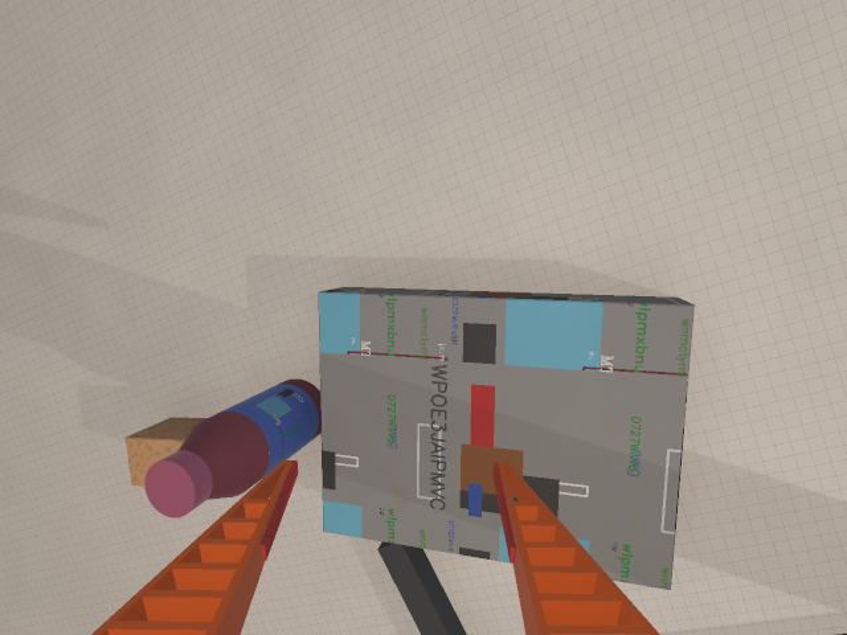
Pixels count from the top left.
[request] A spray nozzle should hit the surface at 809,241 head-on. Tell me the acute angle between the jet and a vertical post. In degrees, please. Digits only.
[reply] 0
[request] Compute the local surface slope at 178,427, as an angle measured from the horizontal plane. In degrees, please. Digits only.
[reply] 90
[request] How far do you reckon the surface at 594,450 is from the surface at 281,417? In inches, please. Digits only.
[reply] 7.3
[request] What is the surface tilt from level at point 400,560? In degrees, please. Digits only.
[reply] 1
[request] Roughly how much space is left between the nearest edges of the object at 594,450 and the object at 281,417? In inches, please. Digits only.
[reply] 0.6
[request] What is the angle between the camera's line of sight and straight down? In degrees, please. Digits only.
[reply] 17
